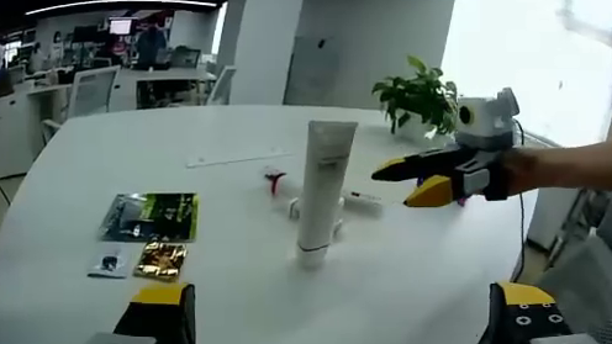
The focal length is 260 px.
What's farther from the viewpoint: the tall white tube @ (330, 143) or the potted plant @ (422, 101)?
the potted plant
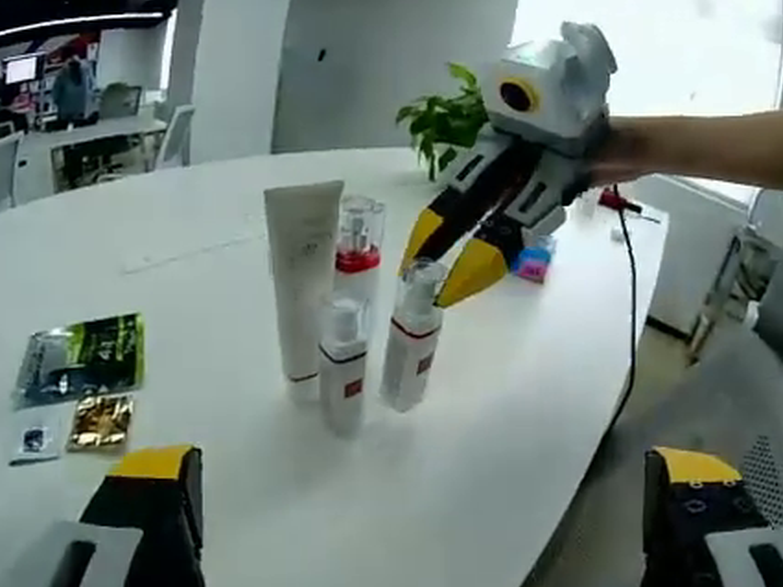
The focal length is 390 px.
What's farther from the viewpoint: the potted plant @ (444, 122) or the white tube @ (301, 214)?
the potted plant
